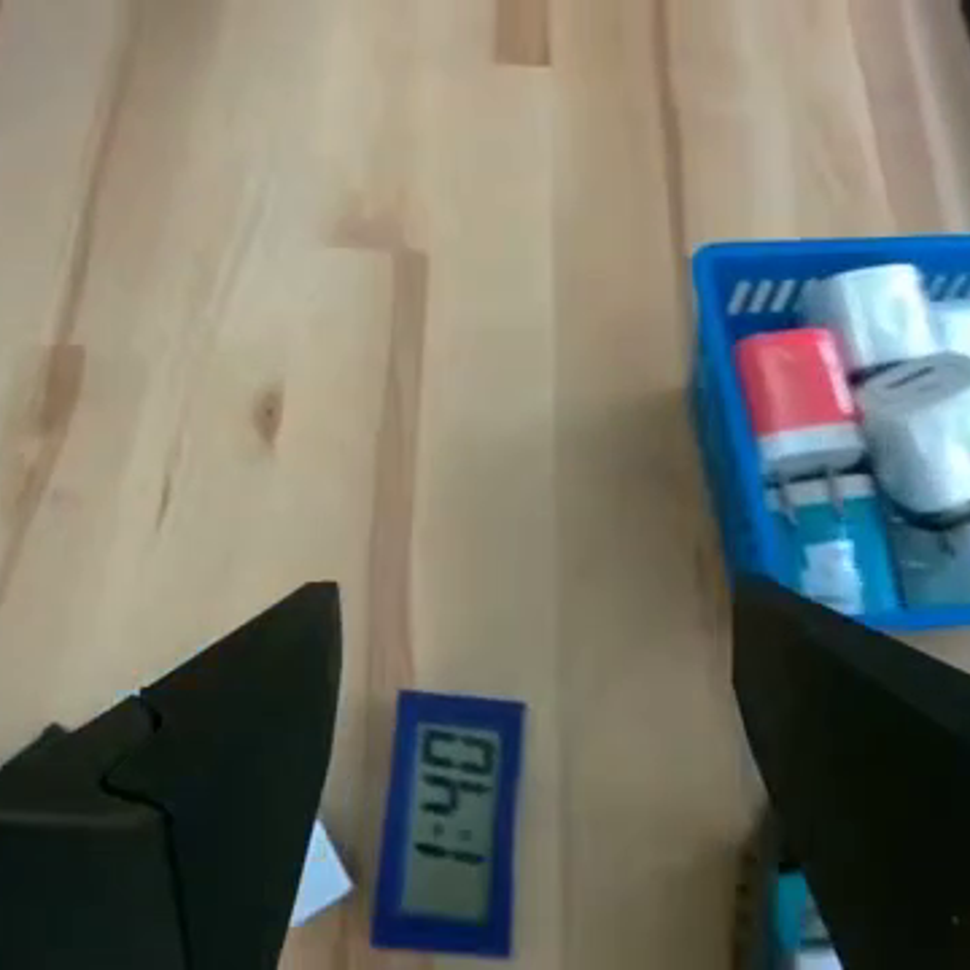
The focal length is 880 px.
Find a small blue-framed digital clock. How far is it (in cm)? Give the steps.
Position in the image: (443, 879)
Edges: (385, 817), (514, 830)
Size in pixels = sqrt((514 - 385)^2 + (830 - 817)^2) = 130 px
True size: about 3.3 cm
Distance = focal length * true size / size in pixels = 880 * 3.3 / 130 = 22.3 cm
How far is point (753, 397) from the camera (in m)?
0.23
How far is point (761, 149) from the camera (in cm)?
34.1
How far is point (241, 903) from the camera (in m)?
0.07
